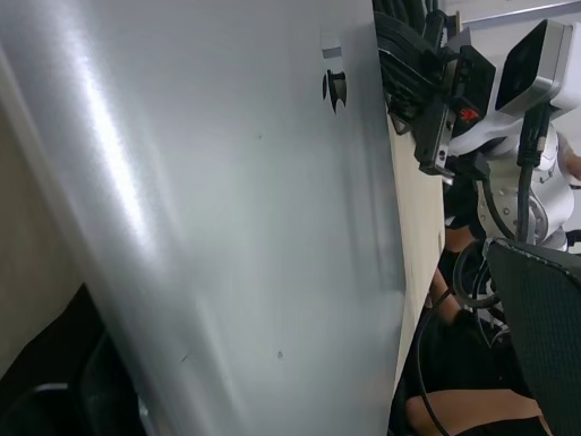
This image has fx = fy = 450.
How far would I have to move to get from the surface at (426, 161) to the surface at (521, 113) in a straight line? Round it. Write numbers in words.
Six centimetres
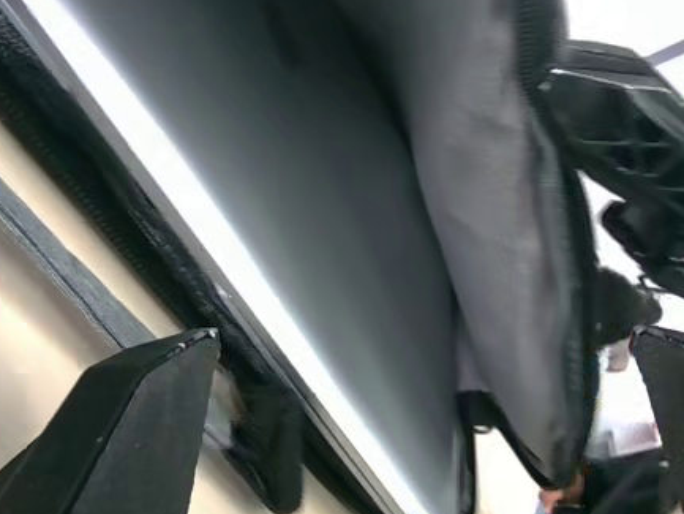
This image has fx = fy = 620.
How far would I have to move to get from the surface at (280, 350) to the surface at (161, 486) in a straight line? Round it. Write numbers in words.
Six centimetres
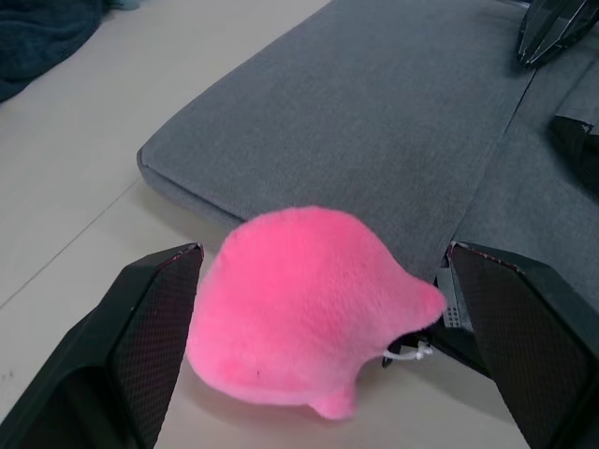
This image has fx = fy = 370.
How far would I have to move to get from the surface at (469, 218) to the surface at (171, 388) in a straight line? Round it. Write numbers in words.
Sixteen centimetres
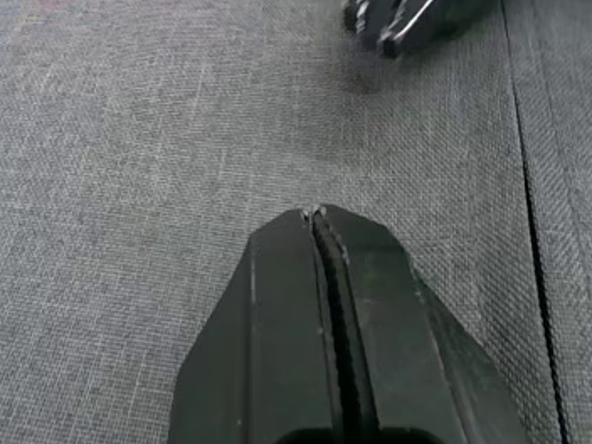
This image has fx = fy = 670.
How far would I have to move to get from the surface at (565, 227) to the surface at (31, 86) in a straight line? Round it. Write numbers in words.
Ten centimetres
